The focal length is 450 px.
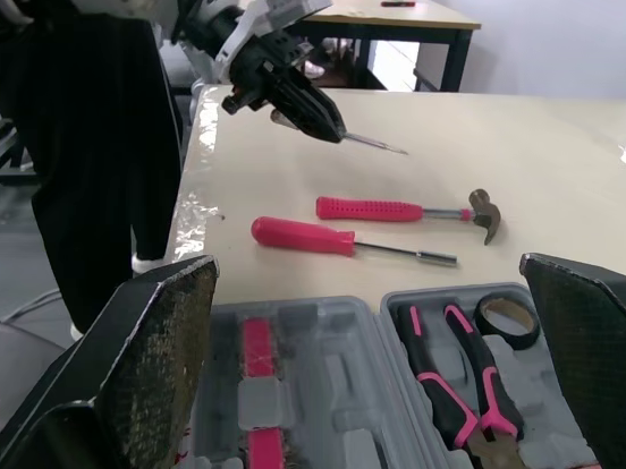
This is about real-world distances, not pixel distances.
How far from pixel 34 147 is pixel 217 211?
64.6 cm

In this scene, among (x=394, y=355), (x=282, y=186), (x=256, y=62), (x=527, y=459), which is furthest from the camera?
(x=282, y=186)

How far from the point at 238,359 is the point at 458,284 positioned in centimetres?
18.4

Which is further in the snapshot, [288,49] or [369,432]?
[288,49]

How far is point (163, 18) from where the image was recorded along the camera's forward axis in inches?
14.88

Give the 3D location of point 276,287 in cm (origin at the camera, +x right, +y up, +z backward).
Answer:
(-2.8, -4.0, -33.5)

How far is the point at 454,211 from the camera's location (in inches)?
16.49

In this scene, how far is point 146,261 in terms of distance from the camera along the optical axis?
4.467ft

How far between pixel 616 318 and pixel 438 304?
0.250 m

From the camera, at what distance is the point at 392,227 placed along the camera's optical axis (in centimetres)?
41.0

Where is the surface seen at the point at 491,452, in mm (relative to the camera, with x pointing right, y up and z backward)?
(92, -112, -221)

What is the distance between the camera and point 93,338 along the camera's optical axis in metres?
0.062

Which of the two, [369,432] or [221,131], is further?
[221,131]

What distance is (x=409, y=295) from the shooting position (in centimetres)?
30.9

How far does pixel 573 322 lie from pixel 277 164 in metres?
0.436

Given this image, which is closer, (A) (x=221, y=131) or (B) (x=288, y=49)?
(B) (x=288, y=49)

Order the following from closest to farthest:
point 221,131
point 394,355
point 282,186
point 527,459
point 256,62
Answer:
1. point 527,459
2. point 394,355
3. point 256,62
4. point 282,186
5. point 221,131

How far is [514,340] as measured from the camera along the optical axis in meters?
0.286

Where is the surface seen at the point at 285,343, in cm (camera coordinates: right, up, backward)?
(-1.7, -6.8, -27.6)

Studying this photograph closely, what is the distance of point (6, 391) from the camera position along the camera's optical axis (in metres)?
0.335

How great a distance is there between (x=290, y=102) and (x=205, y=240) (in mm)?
139

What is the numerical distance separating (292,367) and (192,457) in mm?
73

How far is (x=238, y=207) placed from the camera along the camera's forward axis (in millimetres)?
422
